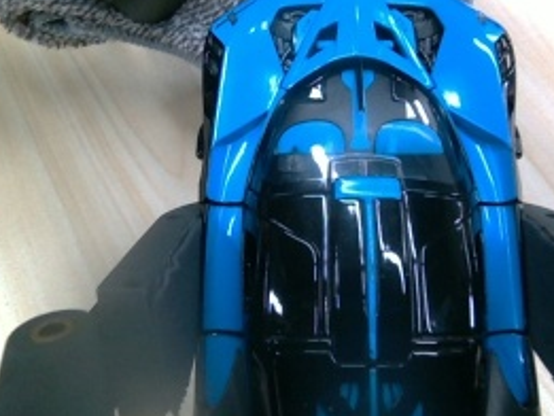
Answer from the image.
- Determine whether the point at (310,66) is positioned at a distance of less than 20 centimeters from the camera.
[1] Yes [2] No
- 1
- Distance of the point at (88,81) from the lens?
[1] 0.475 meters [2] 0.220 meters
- 2
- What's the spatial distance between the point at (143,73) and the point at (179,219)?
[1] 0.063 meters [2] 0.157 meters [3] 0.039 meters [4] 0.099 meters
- 2
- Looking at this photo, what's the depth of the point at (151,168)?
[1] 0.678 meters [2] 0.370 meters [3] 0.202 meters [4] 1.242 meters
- 3
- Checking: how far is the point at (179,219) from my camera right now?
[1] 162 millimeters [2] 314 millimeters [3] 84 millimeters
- 3
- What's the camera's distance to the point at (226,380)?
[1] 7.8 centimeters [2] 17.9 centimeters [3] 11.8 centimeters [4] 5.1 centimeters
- 1
